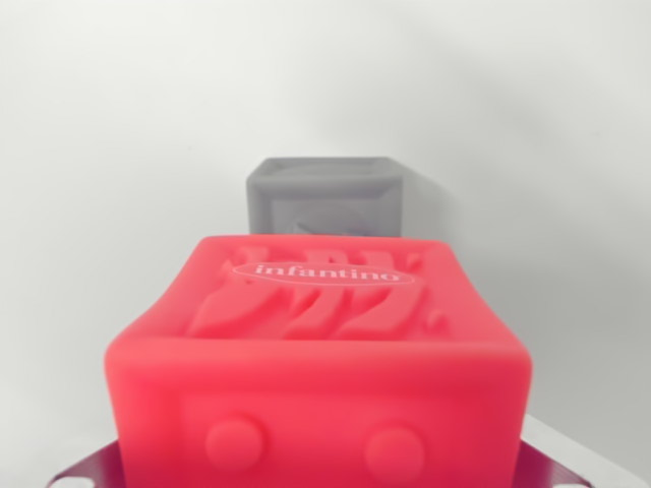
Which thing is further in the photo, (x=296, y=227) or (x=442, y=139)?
(x=442, y=139)

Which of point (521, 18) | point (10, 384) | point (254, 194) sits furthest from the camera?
point (10, 384)

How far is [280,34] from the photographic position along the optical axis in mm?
211

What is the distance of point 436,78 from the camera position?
217mm

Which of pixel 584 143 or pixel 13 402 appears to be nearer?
pixel 584 143

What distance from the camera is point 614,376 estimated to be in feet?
0.849

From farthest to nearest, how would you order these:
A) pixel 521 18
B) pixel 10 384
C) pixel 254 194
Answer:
pixel 10 384
pixel 521 18
pixel 254 194

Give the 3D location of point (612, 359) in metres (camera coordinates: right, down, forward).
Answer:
(0.138, 0.056, 0.256)

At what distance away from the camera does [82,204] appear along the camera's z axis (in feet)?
0.757

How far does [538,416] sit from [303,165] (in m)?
0.175

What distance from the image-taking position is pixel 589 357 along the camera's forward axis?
0.838ft

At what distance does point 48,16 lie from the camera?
0.684ft

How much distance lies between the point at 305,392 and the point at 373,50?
177 millimetres

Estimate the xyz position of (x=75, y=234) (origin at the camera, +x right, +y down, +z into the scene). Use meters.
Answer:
(-0.116, -0.005, 0.235)

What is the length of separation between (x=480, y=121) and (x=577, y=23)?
5.3 cm

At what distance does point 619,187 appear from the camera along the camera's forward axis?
0.231 meters

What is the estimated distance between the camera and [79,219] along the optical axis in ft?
0.763

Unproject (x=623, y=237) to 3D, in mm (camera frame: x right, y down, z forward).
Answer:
(133, -4, 238)

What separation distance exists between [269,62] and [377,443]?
0.590 feet

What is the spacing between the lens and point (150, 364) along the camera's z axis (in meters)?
0.068

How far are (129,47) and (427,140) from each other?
13.0 cm

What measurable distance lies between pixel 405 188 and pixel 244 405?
174 mm

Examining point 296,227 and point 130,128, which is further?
point 130,128
